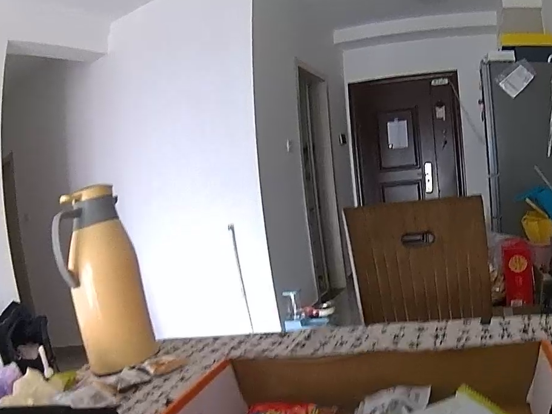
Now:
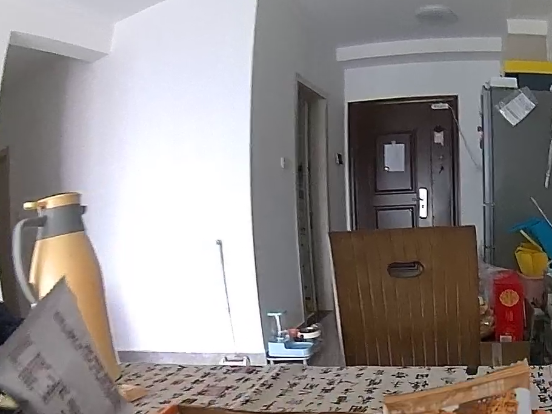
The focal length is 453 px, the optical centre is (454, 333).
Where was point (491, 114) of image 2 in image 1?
[490, 88]
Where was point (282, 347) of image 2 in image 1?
[298, 325]
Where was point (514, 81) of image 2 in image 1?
[511, 54]
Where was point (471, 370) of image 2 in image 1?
[485, 321]
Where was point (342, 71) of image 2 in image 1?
[339, 53]
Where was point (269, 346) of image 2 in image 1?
[286, 324]
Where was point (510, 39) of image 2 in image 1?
[505, 13]
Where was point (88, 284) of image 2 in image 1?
[126, 269]
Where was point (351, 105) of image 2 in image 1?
[351, 86]
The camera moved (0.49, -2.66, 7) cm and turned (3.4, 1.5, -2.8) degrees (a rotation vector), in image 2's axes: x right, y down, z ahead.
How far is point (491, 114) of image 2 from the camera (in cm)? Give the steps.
In image 1: (490, 88)
Lens distortion: too large to triangulate
Depth by eye ≈ 276.6 cm
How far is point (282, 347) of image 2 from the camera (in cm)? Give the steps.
In image 1: (298, 325)
Lens distortion: too large to triangulate
Depth by eye ≈ 279.2 cm
